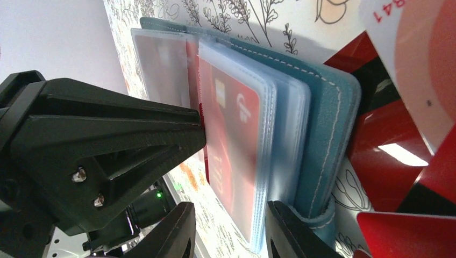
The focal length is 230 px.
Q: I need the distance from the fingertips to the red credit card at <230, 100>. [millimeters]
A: 46
